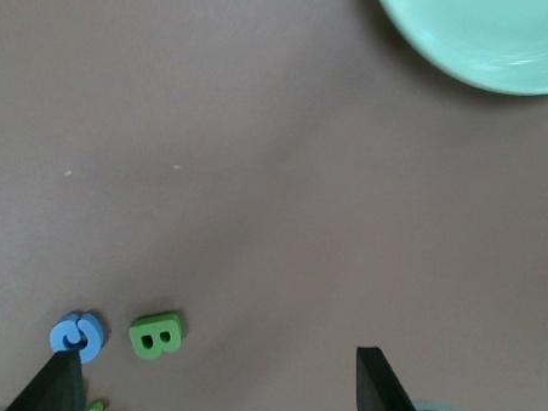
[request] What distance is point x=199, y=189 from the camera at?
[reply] Depth: 11 in.
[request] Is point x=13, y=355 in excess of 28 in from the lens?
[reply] Nope.
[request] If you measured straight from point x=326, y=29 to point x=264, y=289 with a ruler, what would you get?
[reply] It's about 6 in.
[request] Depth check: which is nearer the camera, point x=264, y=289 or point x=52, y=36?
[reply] Point x=52, y=36 is closer to the camera.
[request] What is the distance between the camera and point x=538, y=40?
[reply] 11 in.
